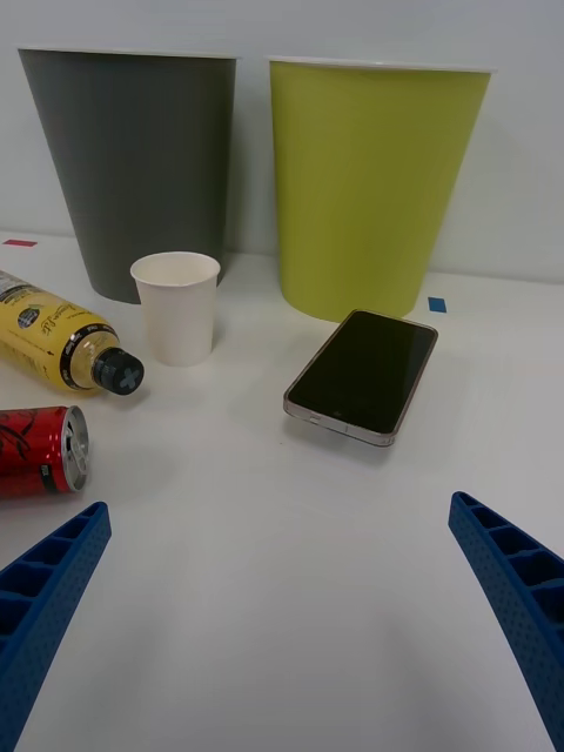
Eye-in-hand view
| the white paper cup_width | 0.061 m |
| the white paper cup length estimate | 0.100 m |
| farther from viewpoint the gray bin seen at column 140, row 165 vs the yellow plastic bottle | The gray bin |
